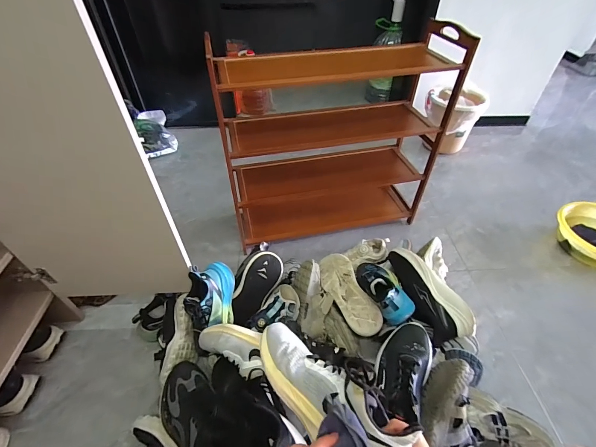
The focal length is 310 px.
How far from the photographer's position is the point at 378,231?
1.170m

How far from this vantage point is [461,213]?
123.0 centimetres

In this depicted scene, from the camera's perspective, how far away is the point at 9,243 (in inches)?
26.68

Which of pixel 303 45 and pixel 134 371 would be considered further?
pixel 303 45

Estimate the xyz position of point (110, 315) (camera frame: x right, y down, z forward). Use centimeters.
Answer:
(-56.7, 27.9, 92.6)

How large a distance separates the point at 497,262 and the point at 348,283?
56.6 centimetres

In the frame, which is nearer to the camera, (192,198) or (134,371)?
(134,371)

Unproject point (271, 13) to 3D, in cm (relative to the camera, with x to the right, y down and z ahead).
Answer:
(-20.4, -160.1, 233.2)

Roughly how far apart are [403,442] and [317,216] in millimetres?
974

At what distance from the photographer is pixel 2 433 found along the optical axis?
0.698m

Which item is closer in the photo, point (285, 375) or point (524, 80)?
point (285, 375)

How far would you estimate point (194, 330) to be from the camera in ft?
2.628

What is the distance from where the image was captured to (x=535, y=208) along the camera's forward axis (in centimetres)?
128.6

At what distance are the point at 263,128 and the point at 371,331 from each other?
70.9 cm

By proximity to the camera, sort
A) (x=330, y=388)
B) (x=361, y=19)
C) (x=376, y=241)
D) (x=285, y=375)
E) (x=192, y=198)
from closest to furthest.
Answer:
1. (x=330, y=388)
2. (x=285, y=375)
3. (x=376, y=241)
4. (x=192, y=198)
5. (x=361, y=19)

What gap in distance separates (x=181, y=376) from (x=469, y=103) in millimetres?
1569

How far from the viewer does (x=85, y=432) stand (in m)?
0.739

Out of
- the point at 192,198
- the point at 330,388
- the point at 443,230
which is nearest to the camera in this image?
the point at 330,388

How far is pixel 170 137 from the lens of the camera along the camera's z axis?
1577 millimetres

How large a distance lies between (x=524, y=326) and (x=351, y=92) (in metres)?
1.603

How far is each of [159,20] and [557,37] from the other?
2.411 metres

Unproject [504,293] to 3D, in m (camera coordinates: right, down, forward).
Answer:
(0.662, 0.225, 0.978)

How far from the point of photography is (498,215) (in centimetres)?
123.0
